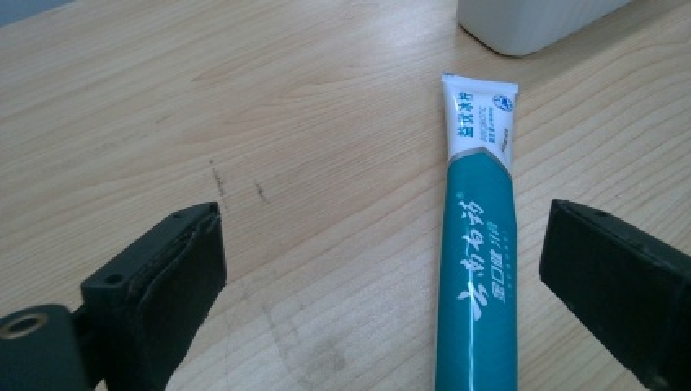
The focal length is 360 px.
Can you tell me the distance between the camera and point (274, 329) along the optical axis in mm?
164

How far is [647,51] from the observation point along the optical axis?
22.7cm

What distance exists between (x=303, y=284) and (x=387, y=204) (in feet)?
0.198

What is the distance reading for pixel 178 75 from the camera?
26.5 centimetres

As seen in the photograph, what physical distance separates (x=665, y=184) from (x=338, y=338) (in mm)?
183

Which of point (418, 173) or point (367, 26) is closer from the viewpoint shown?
point (418, 173)

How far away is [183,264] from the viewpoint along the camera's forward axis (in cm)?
7.3

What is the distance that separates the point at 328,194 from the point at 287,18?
0.172m

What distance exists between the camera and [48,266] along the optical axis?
0.194m

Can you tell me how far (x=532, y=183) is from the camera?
18.9 centimetres

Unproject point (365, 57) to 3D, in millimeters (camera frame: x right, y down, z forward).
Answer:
(14, -99, 253)

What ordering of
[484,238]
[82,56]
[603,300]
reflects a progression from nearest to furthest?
[603,300] < [484,238] < [82,56]

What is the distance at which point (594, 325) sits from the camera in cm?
8.0

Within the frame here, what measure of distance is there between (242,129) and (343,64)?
0.086 m

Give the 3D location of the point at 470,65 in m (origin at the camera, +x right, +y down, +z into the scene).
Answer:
(0.084, -0.088, 0.238)

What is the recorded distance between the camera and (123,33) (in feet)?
0.987

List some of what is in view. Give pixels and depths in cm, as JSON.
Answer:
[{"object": "table", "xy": [243, 106], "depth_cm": 24.1}, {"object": "toothpaste tube", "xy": [478, 243], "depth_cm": 15.1}]

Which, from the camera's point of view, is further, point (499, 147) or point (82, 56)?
point (82, 56)
